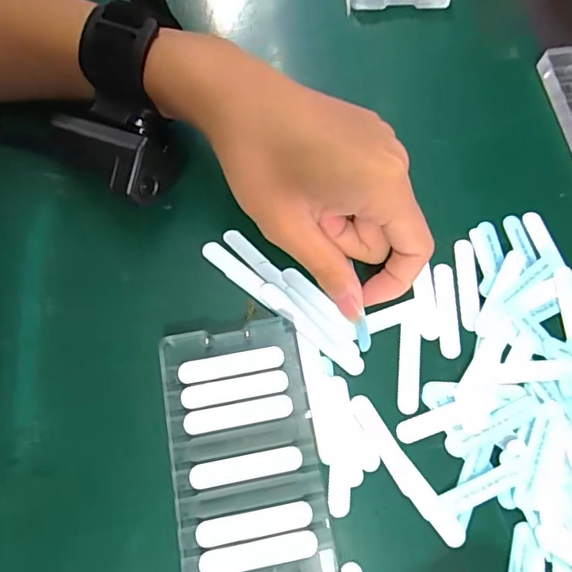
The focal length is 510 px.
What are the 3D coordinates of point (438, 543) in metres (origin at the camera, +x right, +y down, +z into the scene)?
(0.070, 0.118, 0.237)

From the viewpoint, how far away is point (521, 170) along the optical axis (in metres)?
0.301

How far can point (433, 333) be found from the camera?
0.266 meters

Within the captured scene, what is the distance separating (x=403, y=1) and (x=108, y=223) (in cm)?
24.1

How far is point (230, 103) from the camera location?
0.729ft

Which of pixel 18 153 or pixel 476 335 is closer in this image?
pixel 476 335

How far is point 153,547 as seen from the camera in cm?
23.8

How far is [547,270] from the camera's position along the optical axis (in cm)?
27.3

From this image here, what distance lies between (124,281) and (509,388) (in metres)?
0.209

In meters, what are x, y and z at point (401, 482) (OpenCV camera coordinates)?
(0.055, 0.093, 0.243)

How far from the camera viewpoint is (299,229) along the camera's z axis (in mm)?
244

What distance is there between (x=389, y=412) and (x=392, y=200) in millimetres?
106

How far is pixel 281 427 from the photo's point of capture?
0.242 meters

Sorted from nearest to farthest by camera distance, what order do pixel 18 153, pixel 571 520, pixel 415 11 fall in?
pixel 571 520 → pixel 18 153 → pixel 415 11

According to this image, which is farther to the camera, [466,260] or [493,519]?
[466,260]

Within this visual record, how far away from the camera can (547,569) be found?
0.231 meters

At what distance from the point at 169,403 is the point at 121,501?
0.050m

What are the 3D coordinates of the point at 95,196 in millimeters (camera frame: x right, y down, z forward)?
(-110, -52, 294)

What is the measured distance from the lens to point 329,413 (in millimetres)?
253

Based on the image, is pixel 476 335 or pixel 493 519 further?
pixel 476 335

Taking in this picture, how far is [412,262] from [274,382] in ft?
0.293

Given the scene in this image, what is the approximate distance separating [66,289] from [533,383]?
247 millimetres

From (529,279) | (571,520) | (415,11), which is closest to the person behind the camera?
(571,520)
